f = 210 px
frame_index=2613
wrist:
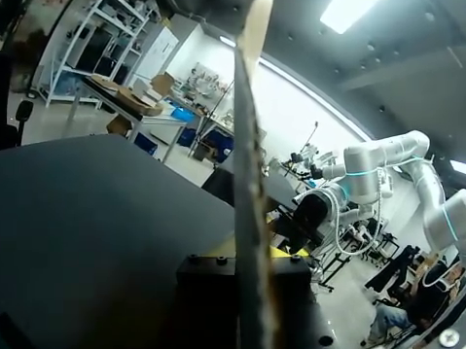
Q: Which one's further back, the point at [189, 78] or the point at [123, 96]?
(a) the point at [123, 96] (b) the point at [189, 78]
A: b
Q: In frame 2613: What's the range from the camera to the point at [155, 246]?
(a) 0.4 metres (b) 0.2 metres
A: a
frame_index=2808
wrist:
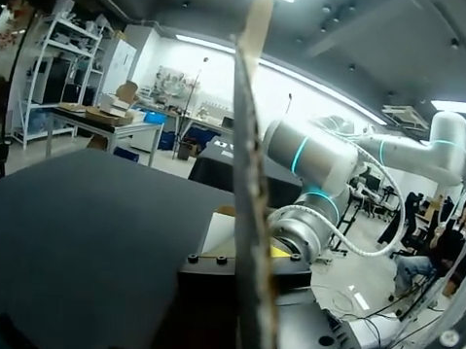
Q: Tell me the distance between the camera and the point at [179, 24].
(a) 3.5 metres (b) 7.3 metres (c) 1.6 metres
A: a
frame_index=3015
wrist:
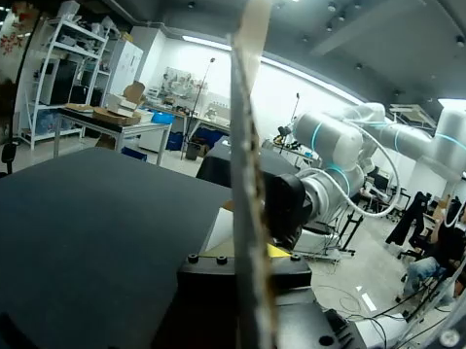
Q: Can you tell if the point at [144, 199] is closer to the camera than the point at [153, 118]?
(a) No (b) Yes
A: b
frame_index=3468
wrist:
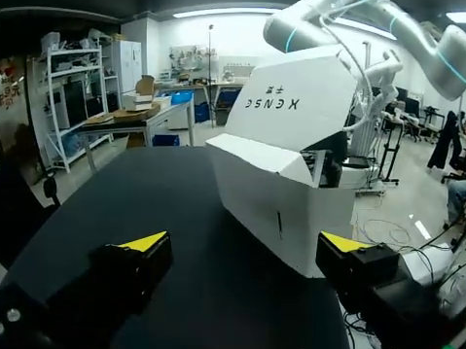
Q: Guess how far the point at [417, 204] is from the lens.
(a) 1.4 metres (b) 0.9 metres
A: a
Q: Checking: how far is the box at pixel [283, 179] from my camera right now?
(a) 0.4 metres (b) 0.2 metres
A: b
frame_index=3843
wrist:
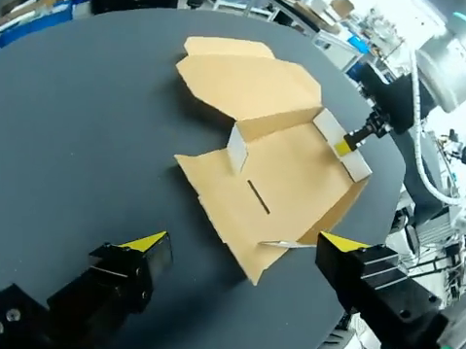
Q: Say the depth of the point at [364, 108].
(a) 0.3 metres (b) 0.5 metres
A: b
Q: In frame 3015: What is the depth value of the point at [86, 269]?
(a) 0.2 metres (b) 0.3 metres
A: a
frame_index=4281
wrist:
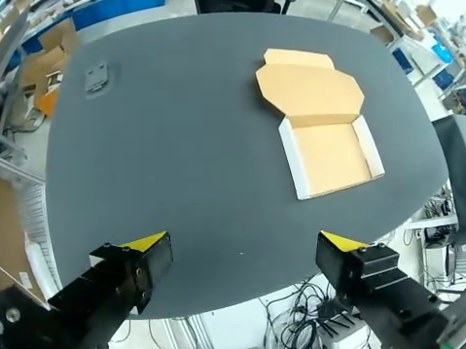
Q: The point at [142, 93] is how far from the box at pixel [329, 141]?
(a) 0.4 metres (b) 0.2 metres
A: a
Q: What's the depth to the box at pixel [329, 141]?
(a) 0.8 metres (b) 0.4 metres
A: b
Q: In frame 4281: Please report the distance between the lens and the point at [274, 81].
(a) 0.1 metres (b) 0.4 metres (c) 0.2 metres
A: b
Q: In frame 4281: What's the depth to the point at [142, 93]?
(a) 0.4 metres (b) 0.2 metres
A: a
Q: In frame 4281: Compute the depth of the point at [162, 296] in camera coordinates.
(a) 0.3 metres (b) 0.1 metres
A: a
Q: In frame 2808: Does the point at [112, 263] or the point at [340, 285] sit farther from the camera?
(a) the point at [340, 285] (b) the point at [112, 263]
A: a
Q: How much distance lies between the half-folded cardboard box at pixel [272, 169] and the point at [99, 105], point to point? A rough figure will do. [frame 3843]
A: 0.2 metres.
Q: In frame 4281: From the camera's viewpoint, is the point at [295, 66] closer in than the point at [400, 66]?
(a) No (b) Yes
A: b
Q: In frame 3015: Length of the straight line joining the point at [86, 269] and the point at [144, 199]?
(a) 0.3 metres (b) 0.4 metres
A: a
